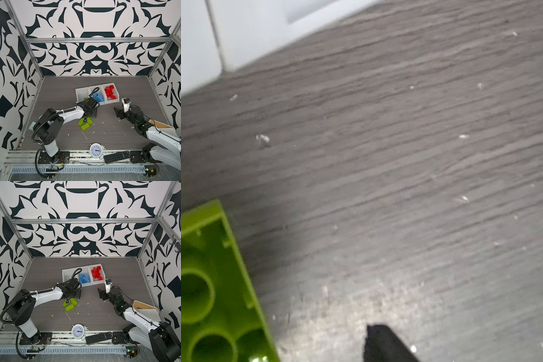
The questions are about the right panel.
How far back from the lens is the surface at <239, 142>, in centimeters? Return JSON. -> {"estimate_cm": 11.7}
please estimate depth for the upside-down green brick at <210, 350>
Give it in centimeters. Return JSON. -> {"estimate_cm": 10.4}
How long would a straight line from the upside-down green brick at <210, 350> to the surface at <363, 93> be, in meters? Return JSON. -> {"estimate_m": 0.085}
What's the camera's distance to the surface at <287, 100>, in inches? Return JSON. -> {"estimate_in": 4.8}
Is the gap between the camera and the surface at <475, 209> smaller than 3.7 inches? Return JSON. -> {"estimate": false}
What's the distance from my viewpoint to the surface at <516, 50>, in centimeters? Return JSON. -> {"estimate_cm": 15.4}
